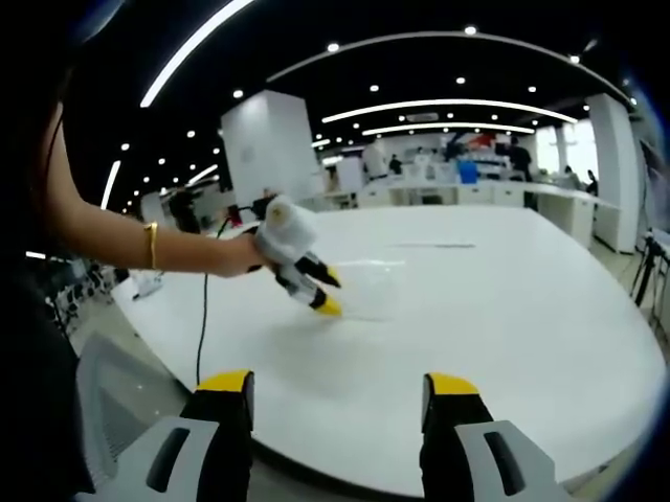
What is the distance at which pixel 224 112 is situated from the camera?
95.62 inches

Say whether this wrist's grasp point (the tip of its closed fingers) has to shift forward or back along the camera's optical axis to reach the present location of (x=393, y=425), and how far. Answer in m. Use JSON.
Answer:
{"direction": "forward", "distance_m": 0.052}

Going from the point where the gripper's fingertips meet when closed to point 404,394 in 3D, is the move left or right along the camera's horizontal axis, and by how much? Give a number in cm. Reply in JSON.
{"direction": "right", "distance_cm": 6.5}

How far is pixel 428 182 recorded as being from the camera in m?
2.276

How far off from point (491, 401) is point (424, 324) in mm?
163

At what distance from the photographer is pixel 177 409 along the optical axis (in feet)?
0.668

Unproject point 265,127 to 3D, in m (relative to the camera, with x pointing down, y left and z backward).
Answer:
(-1.860, 0.937, -2.381)

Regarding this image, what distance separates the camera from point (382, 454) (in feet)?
0.496

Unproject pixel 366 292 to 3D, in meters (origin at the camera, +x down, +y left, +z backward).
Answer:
(0.048, -0.059, -0.430)

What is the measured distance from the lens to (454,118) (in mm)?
4078

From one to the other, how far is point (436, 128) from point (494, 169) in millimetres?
1884

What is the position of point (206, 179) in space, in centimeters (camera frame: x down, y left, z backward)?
(-207.6, 303.3, -423.7)

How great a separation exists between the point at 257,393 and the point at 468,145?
6.264 meters

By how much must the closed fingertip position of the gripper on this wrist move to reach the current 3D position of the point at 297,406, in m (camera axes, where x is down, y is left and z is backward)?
(0.107, 0.057, -0.094)

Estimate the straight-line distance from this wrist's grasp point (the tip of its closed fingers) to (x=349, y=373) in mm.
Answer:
152

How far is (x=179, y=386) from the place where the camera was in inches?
9.91

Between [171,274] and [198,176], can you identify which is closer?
[171,274]

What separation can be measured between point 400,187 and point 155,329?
2526mm

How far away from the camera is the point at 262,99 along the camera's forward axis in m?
2.205

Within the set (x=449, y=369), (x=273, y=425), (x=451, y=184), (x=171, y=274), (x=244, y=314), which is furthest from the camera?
(x=451, y=184)

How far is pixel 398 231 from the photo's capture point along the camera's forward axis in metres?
0.752

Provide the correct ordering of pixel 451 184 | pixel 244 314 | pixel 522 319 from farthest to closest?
pixel 451 184
pixel 244 314
pixel 522 319

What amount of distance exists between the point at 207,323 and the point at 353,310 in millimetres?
315

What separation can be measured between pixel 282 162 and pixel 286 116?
775mm

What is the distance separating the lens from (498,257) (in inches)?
17.61

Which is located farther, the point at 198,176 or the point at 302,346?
the point at 198,176

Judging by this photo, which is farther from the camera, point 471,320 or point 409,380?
point 471,320
